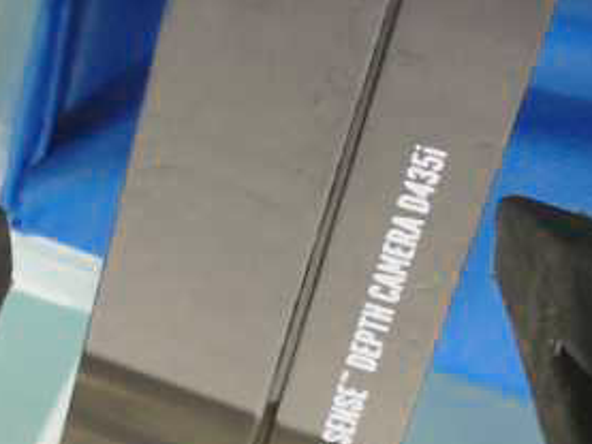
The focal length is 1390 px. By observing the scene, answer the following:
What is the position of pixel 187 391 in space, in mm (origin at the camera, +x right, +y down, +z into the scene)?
(-17, 26, 216)

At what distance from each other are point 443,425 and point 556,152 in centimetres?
7.4

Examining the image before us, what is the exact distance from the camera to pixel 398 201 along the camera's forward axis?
0.199m

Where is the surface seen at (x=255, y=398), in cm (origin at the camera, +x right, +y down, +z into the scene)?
(-0.6, 2.7, 21.5)

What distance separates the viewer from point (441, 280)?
0.204 m

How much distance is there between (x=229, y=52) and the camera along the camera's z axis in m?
0.194

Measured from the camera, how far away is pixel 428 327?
20.7cm

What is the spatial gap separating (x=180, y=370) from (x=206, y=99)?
0.146 feet

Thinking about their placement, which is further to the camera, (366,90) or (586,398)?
(366,90)

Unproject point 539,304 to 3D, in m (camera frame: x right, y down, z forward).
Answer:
(0.026, 0.009, 0.150)

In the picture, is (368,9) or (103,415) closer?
(368,9)

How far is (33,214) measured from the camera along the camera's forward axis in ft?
0.982

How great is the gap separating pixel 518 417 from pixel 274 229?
136 mm

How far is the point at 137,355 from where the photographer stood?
0.215m

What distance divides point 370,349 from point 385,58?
4.5cm

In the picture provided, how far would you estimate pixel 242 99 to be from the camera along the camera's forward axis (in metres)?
0.197

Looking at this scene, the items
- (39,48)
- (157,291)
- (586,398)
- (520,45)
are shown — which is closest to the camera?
(586,398)

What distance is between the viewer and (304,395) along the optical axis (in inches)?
8.41

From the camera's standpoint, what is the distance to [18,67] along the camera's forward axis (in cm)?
27.2

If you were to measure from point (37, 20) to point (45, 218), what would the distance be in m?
0.049

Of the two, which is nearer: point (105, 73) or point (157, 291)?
point (157, 291)

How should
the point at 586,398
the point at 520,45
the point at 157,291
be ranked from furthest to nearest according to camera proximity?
1. the point at 157,291
2. the point at 520,45
3. the point at 586,398

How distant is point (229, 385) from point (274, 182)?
0.035 metres
